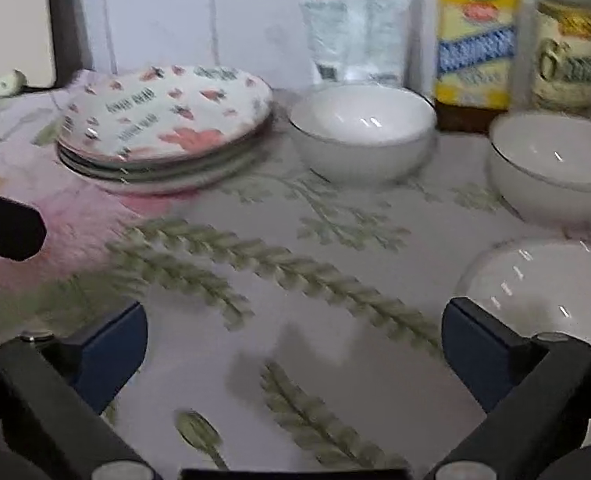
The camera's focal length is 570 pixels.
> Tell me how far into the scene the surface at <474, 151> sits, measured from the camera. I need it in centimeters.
approx. 51.5 cm
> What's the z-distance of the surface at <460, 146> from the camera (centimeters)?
approx. 52.0 cm
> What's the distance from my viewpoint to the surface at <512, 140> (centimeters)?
approx. 44.2 cm
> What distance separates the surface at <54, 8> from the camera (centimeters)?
approx. 63.7 cm
